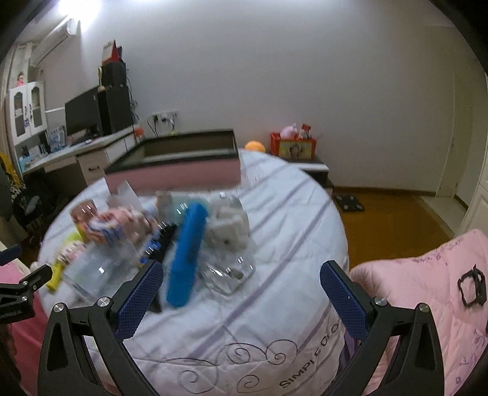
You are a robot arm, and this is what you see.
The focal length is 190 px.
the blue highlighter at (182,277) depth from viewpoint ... 15.6 centimetres
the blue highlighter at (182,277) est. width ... 2.1 centimetres
